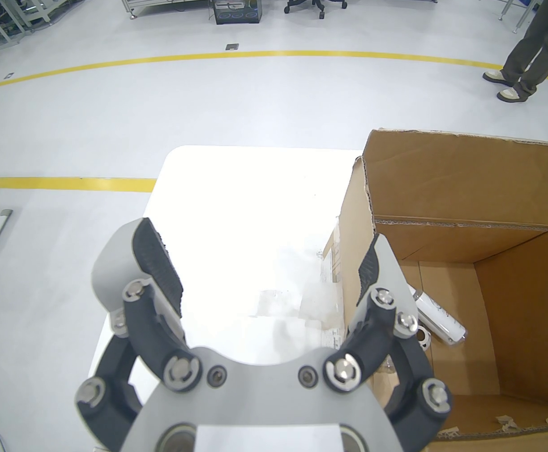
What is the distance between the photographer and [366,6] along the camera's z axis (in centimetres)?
229.1

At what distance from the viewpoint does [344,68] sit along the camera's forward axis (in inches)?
69.17

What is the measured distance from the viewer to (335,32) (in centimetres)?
202.2

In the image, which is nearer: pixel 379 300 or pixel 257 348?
pixel 379 300

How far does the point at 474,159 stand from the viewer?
0.670 ft

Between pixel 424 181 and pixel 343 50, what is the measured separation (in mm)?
2293

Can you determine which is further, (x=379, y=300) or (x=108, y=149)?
(x=108, y=149)

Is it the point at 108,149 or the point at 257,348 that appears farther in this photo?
the point at 108,149

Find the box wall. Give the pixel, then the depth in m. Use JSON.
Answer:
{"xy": [455, 220], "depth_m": 0.279}

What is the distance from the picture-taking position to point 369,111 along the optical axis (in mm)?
1529

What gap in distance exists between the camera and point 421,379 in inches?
2.82

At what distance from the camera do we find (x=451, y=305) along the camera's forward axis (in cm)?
37.9

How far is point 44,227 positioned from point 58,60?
7.262 feet

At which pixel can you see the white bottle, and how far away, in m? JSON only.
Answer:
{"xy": [439, 316], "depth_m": 0.341}

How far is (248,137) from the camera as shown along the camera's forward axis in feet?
4.706

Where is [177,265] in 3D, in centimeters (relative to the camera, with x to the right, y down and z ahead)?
(-19.7, 8.1, 42.7)

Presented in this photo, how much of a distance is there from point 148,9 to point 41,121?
6.860 ft

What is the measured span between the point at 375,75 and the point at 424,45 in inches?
32.50

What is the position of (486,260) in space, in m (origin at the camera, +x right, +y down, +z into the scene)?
(0.390, 0.062, 0.381)
